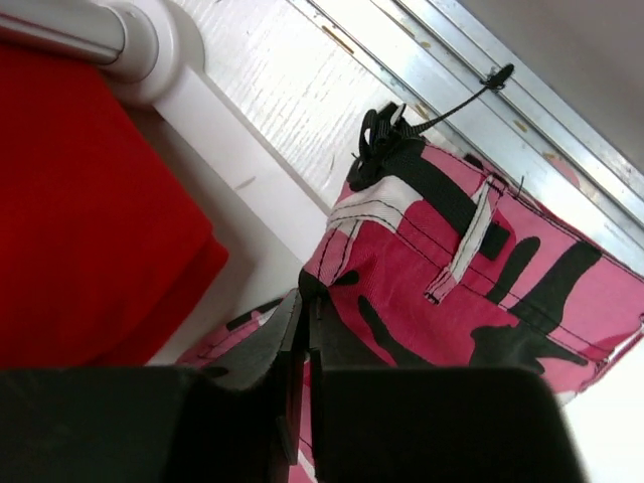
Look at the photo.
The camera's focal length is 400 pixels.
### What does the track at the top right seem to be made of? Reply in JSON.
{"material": "metal"}

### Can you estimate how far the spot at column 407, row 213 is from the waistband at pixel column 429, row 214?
1.2 cm.

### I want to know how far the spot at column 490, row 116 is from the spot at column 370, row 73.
7.1 cm.

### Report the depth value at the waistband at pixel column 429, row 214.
20.3 cm.

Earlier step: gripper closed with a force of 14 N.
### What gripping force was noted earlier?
The gripping force noted earlier was 14 N.

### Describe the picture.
A dark gripper is at a pink, black and white camouflage garment with a black strap, near a metal track and a bright red object.

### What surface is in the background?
A whitish floor beside a track

